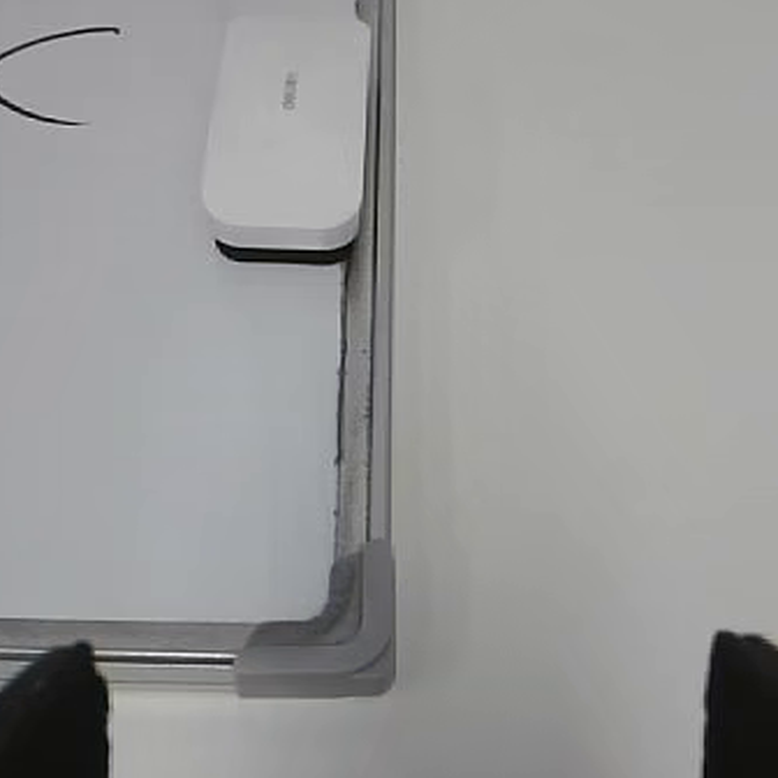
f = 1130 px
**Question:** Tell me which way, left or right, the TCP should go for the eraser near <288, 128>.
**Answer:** Left, that's it.

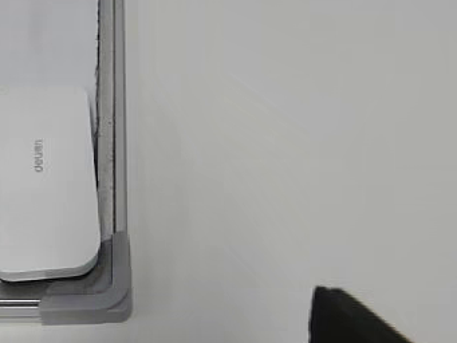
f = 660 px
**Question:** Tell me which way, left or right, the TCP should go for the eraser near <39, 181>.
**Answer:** Left, that's it.

